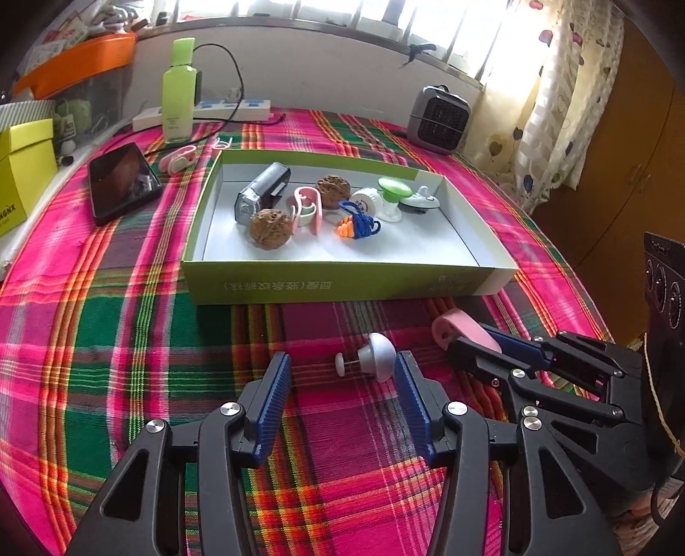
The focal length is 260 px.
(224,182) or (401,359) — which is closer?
(401,359)

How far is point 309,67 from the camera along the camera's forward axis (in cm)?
44.3

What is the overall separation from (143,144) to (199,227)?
0.287m

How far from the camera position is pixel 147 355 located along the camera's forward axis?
11.3 centimetres

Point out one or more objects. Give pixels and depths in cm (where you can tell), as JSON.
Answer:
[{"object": "plaid-clothed table", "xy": [107, 325]}, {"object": "shallow green cardboard tray", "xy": [343, 285], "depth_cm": 15.1}]

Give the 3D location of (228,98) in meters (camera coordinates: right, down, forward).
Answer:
(-0.201, -0.340, 0.342)

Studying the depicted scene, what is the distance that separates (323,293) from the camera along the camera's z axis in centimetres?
15.3

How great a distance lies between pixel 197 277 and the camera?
0.392 ft

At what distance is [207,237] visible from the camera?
0.170 m

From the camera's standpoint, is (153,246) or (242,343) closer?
(242,343)

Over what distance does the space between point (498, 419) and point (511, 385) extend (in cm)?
5.6

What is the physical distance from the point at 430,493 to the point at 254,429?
10.2 centimetres

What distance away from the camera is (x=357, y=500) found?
0.096 metres

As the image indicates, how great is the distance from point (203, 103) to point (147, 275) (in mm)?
397

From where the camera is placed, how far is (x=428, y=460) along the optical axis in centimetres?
6.4

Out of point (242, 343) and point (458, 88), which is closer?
point (242, 343)

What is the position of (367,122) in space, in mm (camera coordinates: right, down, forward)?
(56, -370, 492)

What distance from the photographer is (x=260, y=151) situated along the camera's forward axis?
20.6 centimetres
